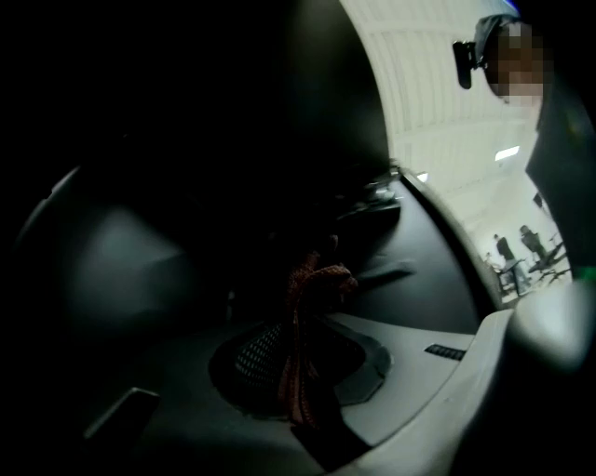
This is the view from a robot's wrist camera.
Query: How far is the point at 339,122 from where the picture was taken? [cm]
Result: Roughly 12.6 cm.
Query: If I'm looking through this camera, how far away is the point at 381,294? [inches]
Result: 5.0 in, roughly.
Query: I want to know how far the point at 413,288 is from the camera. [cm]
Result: It's about 11.5 cm away.
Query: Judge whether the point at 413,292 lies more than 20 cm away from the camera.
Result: no
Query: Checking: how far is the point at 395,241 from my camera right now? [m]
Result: I'd say 0.149 m.
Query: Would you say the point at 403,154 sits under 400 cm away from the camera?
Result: yes
